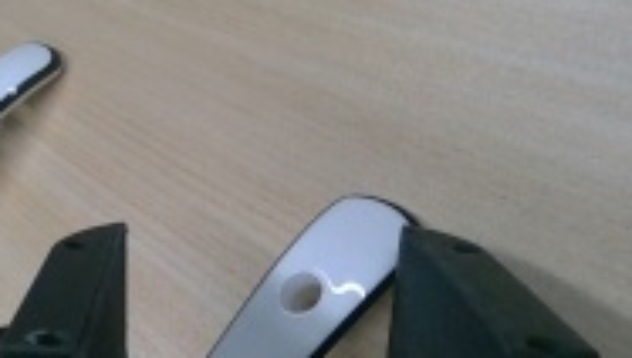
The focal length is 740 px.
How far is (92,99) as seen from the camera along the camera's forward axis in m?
0.161

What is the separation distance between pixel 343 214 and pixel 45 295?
5.5 cm

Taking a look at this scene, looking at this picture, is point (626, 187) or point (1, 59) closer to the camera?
point (626, 187)

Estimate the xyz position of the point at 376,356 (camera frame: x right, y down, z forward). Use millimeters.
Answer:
(9, 27, 113)

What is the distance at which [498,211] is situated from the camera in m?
0.116

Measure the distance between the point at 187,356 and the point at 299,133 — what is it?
45 mm

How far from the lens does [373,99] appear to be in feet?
0.434

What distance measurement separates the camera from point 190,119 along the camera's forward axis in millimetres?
147

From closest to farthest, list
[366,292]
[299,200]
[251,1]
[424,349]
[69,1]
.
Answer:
1. [424,349]
2. [366,292]
3. [299,200]
4. [251,1]
5. [69,1]

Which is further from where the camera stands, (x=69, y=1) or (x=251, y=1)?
(x=69, y=1)

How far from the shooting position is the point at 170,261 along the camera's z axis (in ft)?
0.444

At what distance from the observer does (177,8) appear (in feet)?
0.531

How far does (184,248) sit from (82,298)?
0.058 meters

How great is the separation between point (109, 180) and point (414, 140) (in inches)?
2.50

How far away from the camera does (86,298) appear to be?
3.03 inches

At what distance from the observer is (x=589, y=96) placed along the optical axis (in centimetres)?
11.8

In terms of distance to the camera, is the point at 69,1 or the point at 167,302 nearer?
the point at 167,302

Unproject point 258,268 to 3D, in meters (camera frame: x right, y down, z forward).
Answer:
(-0.010, 0.016, 0.128)

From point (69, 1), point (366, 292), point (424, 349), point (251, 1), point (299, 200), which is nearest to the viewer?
point (424, 349)

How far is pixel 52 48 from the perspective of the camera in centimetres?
16.9

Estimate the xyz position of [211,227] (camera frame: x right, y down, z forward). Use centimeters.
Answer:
(-2.0, 0.9, 13.5)

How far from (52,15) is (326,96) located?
0.085 meters
